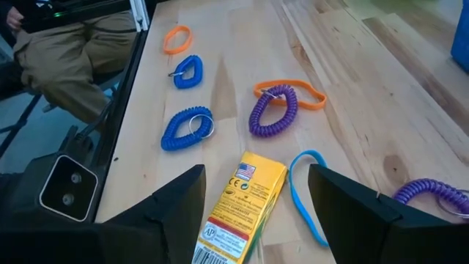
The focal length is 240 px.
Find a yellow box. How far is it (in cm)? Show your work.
Location: (242, 205)
Edges: (217, 203), (262, 226)
Size in pixels = √((262 - 217)² + (226 - 203)²) = 51 px
Physical size ≈ 3.6 cm
Depth = focal length × physical size / size in pixels = 240 × 3.6 / 51 = 16.9 cm
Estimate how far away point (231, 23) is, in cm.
37.4
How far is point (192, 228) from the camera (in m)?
0.083
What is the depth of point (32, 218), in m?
0.159
